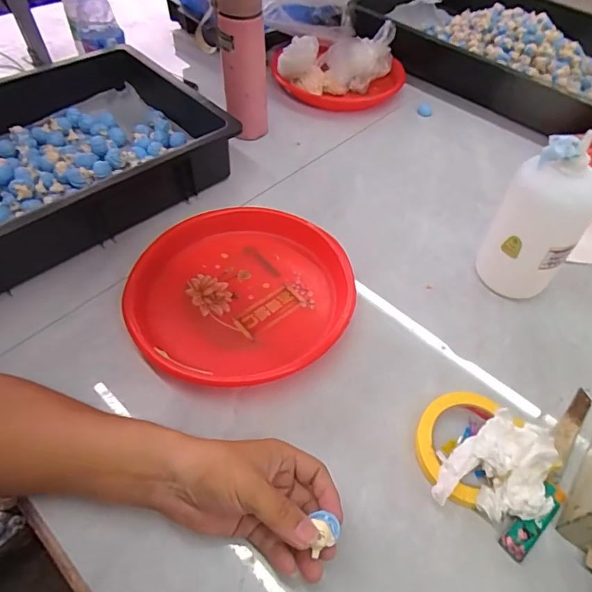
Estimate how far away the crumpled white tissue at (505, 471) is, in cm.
41.9
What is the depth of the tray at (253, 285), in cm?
53.8
